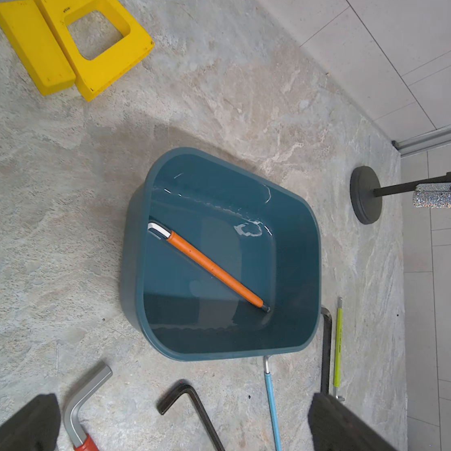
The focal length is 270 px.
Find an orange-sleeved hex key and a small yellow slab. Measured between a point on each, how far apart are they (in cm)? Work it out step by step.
Orange-sleeved hex key: pixel (170, 236), depth ≈ 26.7 cm
Small yellow slab: pixel (22, 22), depth ≈ 20.6 cm
Difference across the image ≈ 18.6 cm
Depth difference = 26.7 - 20.6 = 6.1 cm
Total distance = sqrt(difference across the image^2 + depth difference^2) = sqrt(18.6^2 + 6.1^2) = 19.6 cm
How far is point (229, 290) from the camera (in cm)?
32.1
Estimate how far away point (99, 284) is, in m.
0.239
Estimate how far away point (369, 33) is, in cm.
45.0
